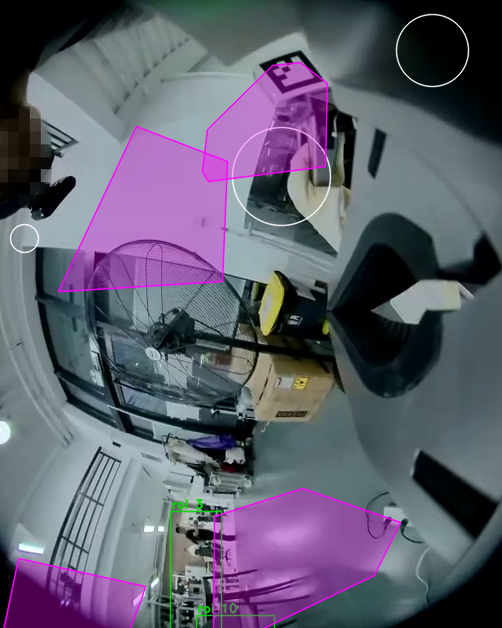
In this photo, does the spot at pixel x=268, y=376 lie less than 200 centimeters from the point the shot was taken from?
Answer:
Yep.
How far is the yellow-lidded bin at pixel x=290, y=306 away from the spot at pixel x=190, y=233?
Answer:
About 97.4 centimeters apart.
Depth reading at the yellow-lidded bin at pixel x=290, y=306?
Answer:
Roughly 96.3 centimeters from the viewpoint.
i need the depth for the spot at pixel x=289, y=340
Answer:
The spot at pixel x=289, y=340 sits about 135.4 centimeters away.
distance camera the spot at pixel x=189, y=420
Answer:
About 219.4 centimeters.
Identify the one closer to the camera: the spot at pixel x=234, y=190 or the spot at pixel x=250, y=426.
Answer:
The spot at pixel x=234, y=190.
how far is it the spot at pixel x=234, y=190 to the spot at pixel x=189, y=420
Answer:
approx 321.7 centimeters
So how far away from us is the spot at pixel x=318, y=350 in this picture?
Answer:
That's 122.4 centimeters.
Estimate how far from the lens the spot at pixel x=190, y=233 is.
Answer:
The spot at pixel x=190, y=233 sits about 108.7 centimeters away.
